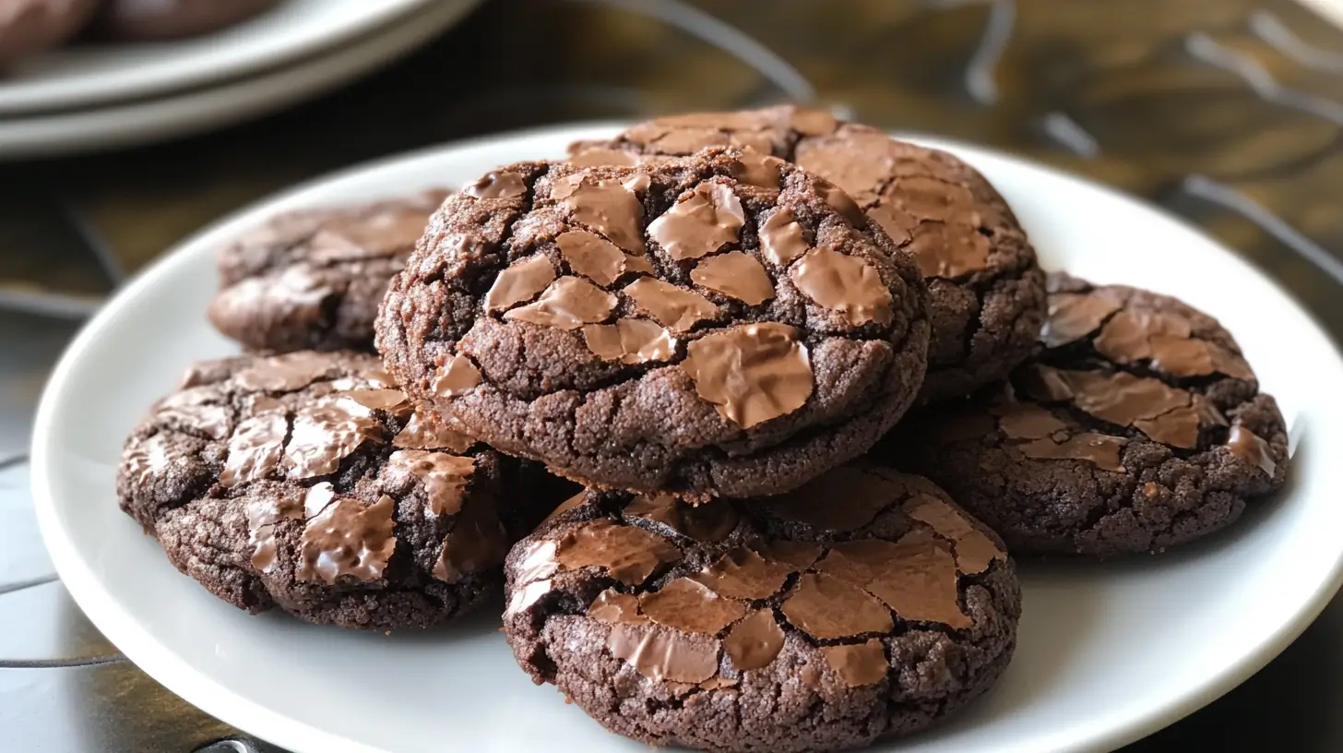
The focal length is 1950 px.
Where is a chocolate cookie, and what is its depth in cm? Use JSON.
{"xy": [659, 323], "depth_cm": 27.9}
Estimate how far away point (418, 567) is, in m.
0.30
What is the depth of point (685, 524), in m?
0.29
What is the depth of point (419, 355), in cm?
28.5
